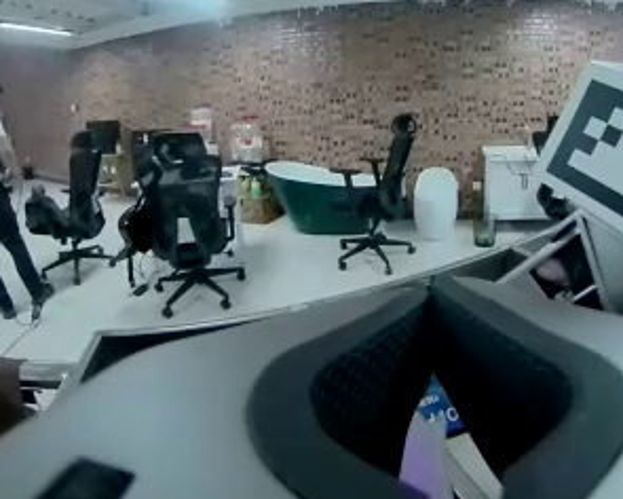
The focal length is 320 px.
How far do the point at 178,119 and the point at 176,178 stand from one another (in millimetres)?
2672

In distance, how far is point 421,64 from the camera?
2.80 metres

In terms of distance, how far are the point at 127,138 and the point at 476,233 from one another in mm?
4851

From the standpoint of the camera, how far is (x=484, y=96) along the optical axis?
2.69m

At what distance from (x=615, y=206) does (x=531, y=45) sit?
3.58 meters

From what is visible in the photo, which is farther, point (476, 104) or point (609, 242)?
point (476, 104)

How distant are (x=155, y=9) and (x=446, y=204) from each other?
15.260ft

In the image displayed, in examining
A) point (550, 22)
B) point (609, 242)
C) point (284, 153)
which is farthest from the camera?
point (284, 153)

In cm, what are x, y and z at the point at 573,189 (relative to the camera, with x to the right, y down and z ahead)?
(12.1, -2.0, 11.8)

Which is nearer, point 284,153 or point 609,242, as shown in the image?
point 609,242

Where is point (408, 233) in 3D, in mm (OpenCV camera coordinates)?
(928, -126, 3105)

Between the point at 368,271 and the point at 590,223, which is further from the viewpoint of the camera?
the point at 368,271

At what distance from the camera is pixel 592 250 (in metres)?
0.12

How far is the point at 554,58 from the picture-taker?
221.7cm

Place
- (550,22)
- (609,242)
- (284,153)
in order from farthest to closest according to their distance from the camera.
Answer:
(284,153) > (550,22) > (609,242)

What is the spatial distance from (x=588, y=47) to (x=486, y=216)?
7.271 feet

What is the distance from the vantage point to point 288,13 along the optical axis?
122.76 inches

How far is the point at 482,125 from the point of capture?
2.82 meters

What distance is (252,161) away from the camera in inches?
144.62

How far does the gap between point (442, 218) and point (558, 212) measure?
3.536 feet

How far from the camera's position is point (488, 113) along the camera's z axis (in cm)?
274.2

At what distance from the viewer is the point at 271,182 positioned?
3.38m

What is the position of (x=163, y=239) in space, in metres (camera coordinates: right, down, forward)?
(-0.937, -0.022, 2.158)
